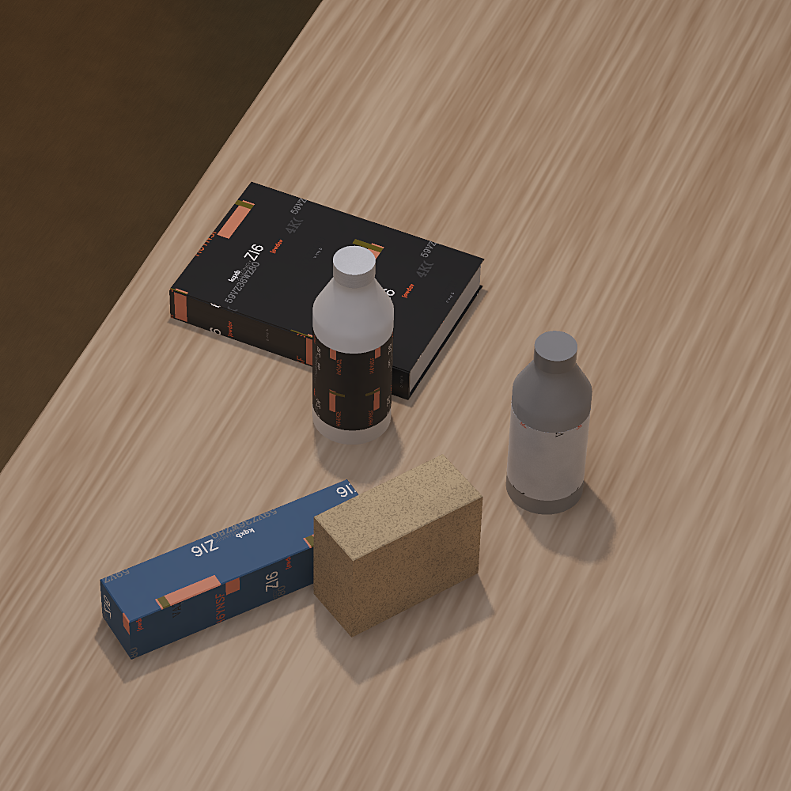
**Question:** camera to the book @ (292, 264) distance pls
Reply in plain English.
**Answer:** The distance from the camera to the book @ (292, 264) is 236 cm.

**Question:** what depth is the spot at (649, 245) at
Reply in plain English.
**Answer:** The scene depth at the spot at (649, 245) is 243 cm.

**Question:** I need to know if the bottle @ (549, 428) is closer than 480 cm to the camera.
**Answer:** Yep

